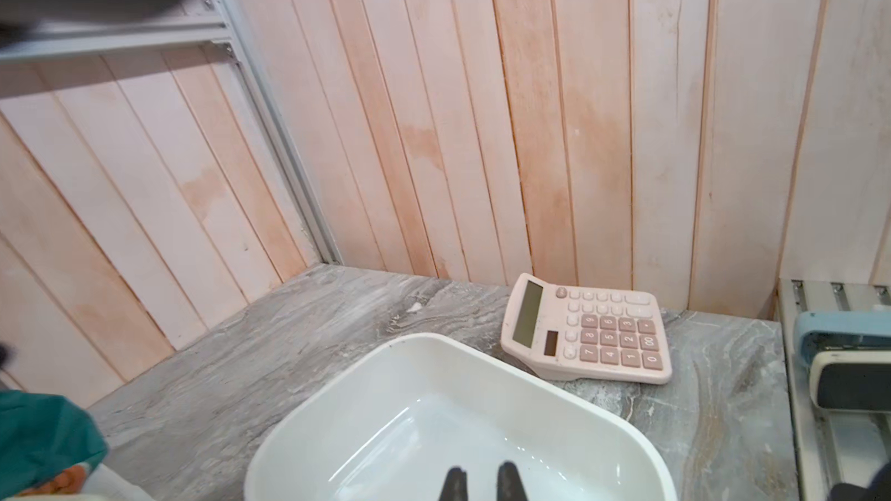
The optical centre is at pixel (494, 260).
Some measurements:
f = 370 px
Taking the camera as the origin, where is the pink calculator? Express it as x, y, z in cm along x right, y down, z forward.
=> [8.6, 5.2, 34.7]
